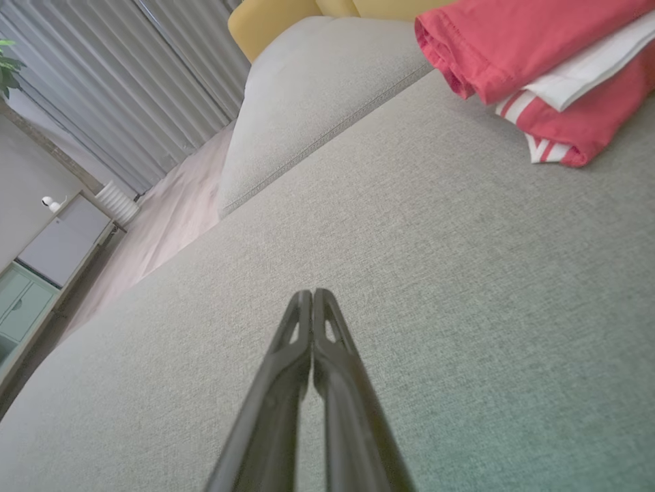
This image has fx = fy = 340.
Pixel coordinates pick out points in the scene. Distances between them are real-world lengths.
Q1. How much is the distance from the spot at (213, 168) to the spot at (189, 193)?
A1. 26.5 centimetres

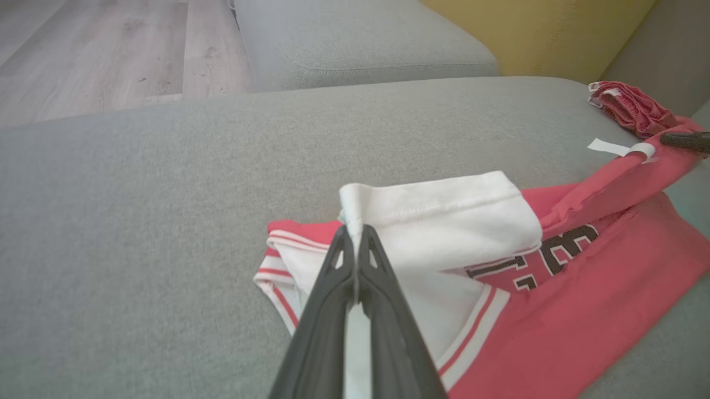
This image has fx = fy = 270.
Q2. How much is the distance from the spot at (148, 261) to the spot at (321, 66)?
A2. 45.9 centimetres

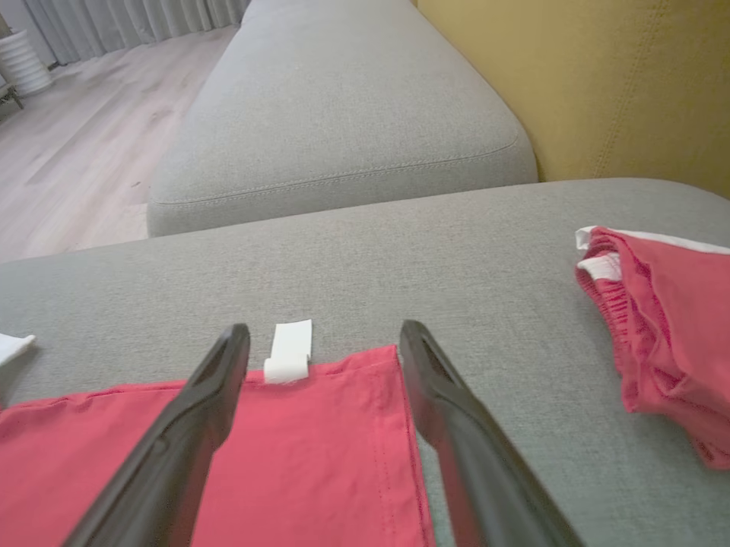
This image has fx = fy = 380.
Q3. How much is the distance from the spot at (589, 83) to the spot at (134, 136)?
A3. 173.8 centimetres

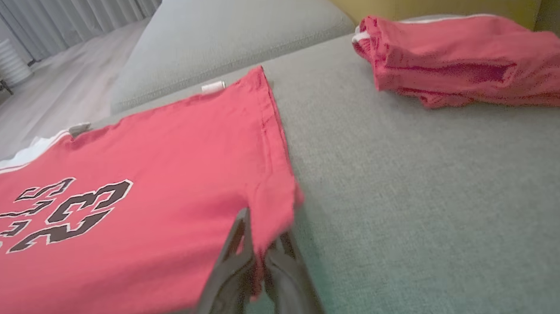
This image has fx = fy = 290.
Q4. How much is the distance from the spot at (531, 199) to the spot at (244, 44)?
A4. 53.0 centimetres

